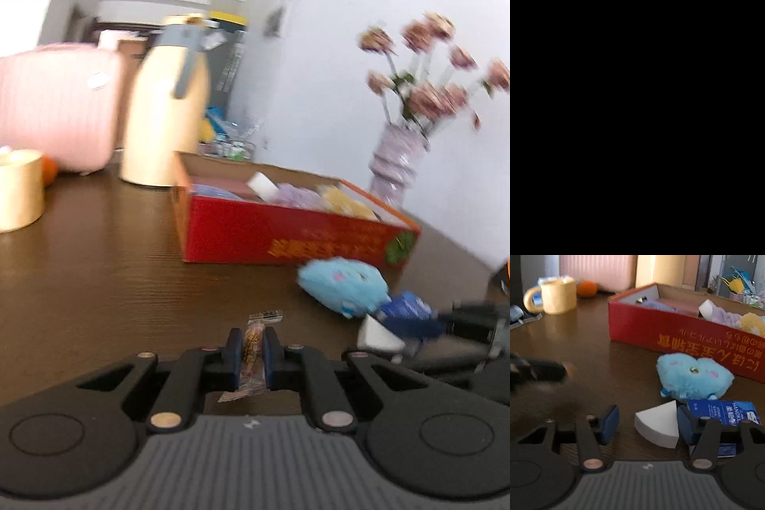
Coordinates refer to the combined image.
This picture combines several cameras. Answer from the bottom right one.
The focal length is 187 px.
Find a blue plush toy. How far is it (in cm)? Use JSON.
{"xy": [692, 378], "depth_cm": 18.6}
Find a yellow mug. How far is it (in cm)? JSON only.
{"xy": [558, 297], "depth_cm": 39.9}
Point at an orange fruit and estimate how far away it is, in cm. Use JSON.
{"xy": [586, 289], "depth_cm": 52.4}
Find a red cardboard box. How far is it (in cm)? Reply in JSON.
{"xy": [700, 347], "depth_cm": 25.9}
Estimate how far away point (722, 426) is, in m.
0.093
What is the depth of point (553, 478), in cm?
4.8
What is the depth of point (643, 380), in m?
0.236
